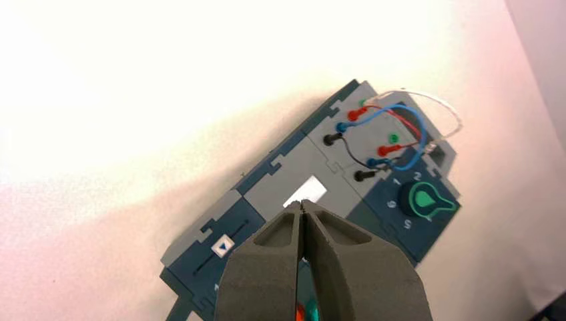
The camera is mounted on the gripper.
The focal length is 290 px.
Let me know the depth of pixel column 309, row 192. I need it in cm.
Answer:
Roughly 32.6 cm from the viewpoint.
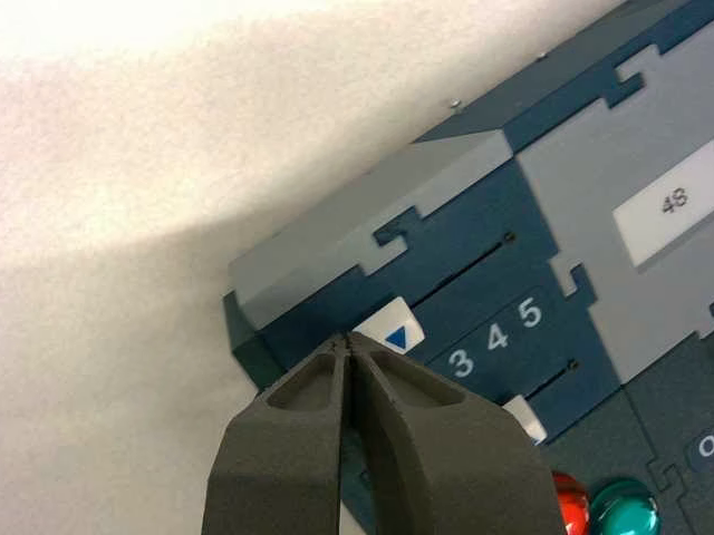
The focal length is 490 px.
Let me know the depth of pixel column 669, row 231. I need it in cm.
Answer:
Roughly 18.7 cm from the viewpoint.
